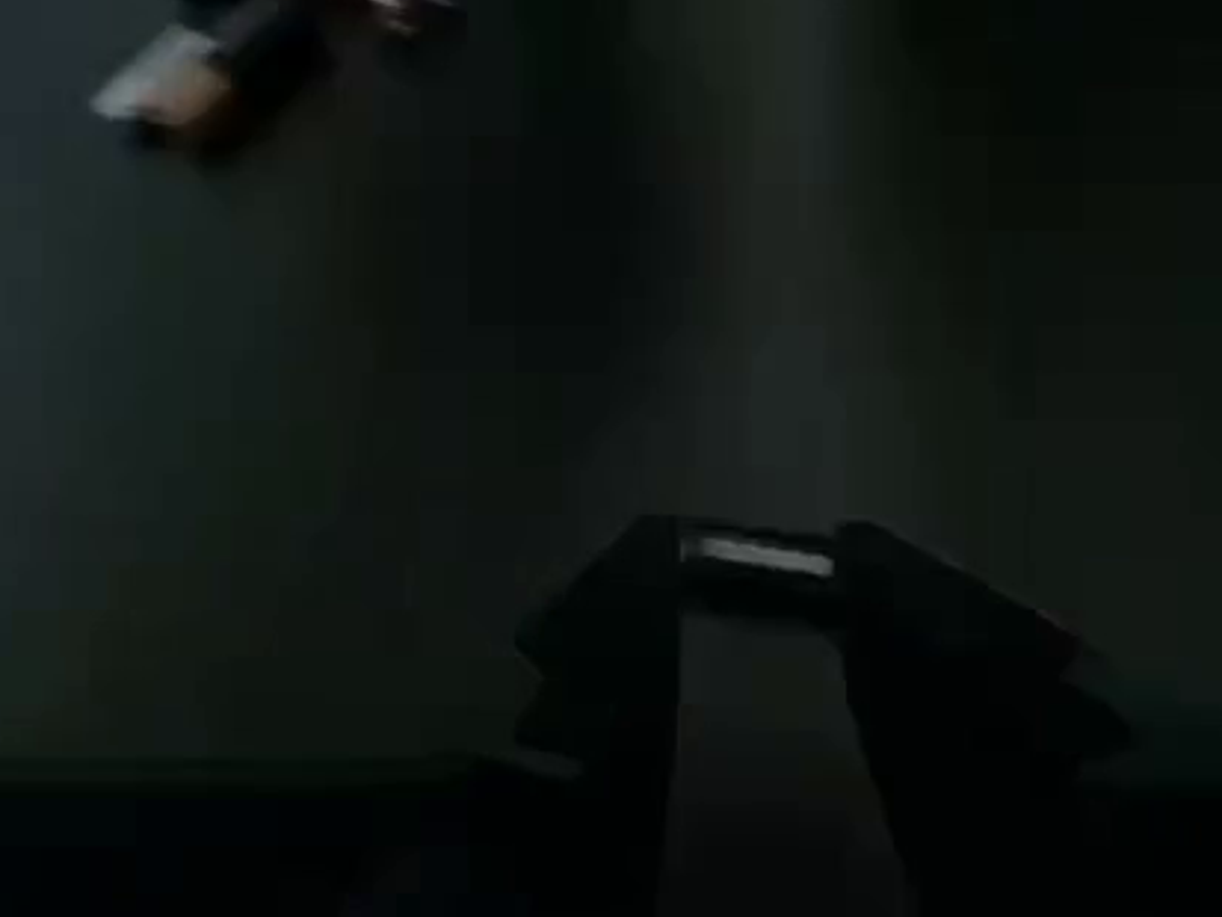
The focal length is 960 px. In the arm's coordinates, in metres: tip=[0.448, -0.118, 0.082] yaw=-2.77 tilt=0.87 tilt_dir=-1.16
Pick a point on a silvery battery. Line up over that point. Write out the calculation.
Silvery battery: at (761, 557)
Where the gripper would land: (742, 699)
Offset right in the image ≈ 0.005 m
Offset up in the image ≈ 0.026 m
Image right, in the arm's axes = (cos(yaw), sin(yaw)) = (cos(-2.77), sin(-2.77)) = (-0.932, -0.363)
Image up, in the arm's axes = (-sin(yaw), cos(yaw)) = (0.363, -0.932)
Move = offset right × image right + offset up × image up = 0.005 × (-0.932, -0.363) + 0.026 × (0.363, -0.932) = (0.005, -0.026) m
Goal = tip + move = (0.448, -0.118) + (0.005, -0.026) = (0.453, -0.144) m
Length of the move = √(0.005² + (-0.026)²) = 0.026 m
Lined up already (within 0.02 m)? 0.026 ≥ 0.02, so no
